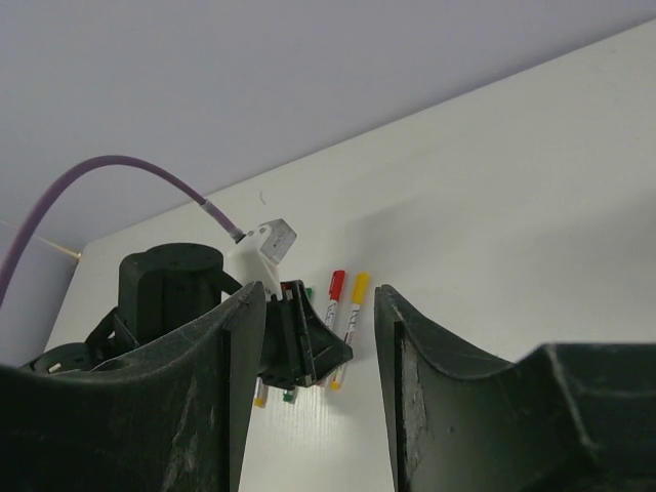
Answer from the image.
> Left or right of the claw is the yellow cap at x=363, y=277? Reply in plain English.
To grasp the yellow cap at x=363, y=277, the jaws have to slide right.
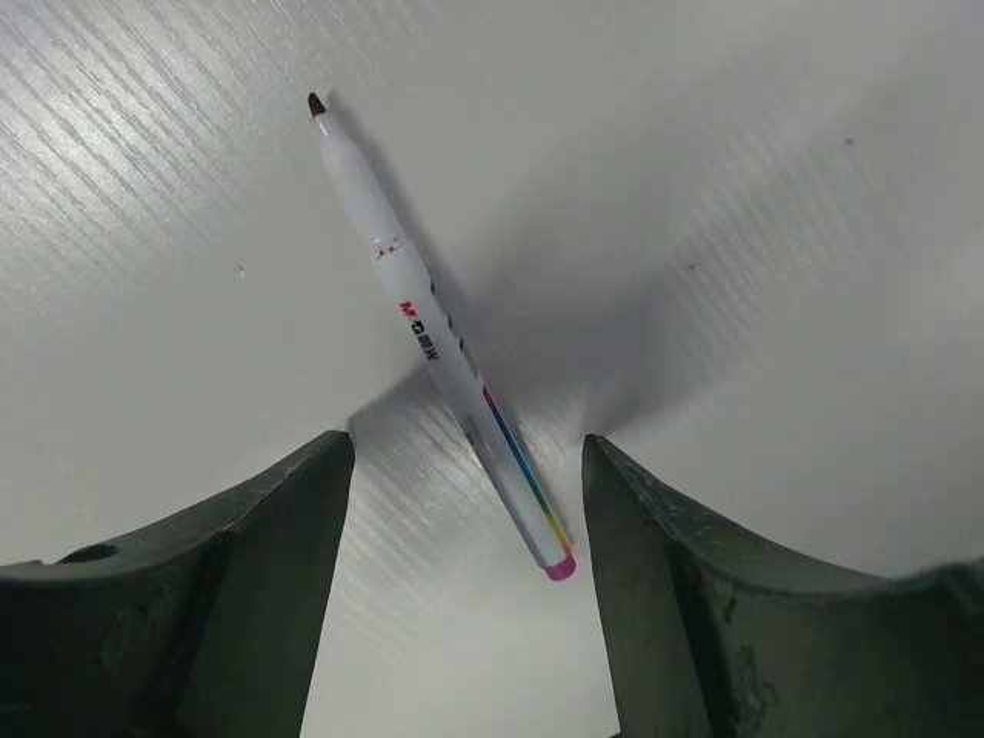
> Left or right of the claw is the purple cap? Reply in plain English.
To grasp the purple cap, the jaws have to slide right.
